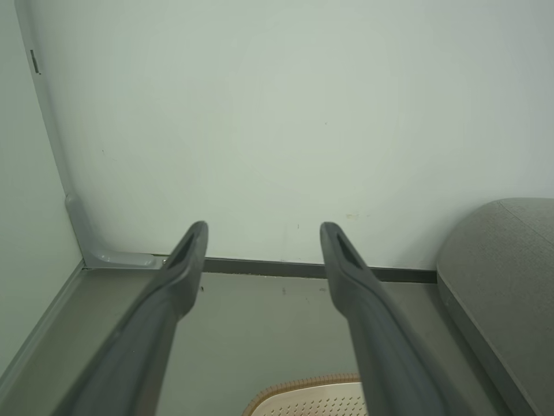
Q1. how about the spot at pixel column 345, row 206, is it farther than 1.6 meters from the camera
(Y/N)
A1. N

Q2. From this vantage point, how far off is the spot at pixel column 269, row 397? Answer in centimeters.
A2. around 37.8 centimeters

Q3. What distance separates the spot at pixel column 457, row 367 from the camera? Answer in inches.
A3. around 24.4 inches

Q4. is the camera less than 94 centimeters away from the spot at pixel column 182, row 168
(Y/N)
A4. Y

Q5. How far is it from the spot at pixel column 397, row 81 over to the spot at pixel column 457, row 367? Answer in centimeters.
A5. around 63.1 centimeters

